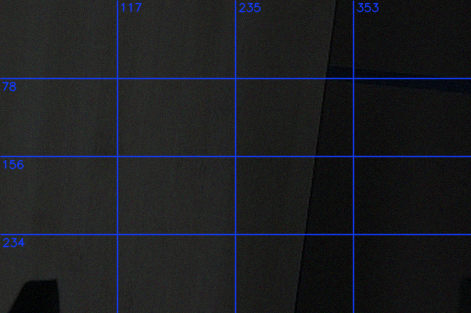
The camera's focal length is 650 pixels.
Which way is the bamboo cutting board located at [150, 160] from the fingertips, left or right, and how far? left 5.1 cm
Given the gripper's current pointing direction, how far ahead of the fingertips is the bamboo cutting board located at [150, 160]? ~28.9 cm
